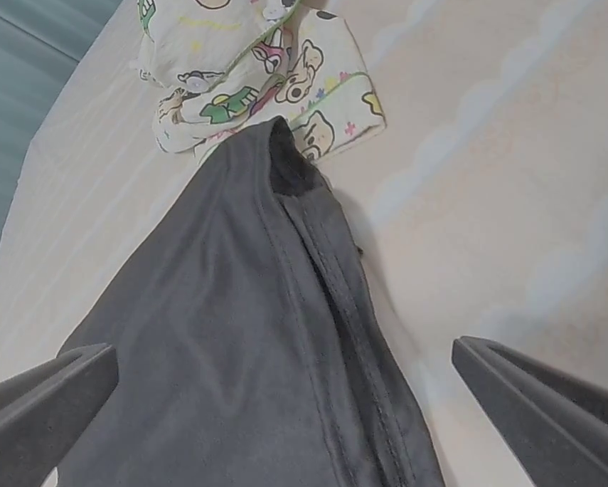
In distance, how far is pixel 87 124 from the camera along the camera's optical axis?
2.000ft

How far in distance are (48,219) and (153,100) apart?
0.343 meters

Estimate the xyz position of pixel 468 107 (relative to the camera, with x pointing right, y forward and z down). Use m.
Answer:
(0.076, 0.152, -0.058)

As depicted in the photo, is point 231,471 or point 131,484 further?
point 131,484

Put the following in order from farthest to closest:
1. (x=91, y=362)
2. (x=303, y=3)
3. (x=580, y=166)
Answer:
1. (x=303, y=3)
2. (x=580, y=166)
3. (x=91, y=362)

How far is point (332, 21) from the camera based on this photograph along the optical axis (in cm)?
22.0

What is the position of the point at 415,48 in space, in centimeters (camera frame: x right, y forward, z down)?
(6.3, 17.9, -10.3)

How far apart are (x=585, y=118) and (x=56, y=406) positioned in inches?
7.34

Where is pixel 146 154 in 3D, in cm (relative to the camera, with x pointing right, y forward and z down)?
(-16.8, 36.4, -9.1)

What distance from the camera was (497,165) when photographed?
13.9cm

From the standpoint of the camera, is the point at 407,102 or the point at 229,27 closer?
the point at 407,102

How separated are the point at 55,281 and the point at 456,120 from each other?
0.512 m

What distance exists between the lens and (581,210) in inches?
4.52

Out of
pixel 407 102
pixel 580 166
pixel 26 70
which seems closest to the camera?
pixel 580 166

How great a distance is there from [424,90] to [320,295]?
0.111m

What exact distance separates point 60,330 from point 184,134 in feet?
0.990

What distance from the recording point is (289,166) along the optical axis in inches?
7.58

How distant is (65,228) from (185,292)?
0.397 m

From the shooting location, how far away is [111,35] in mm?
818

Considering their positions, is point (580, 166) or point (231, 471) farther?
point (231, 471)

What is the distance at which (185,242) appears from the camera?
22.0 centimetres

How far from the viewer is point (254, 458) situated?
0.152 metres

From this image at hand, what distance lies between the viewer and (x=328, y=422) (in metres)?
0.145
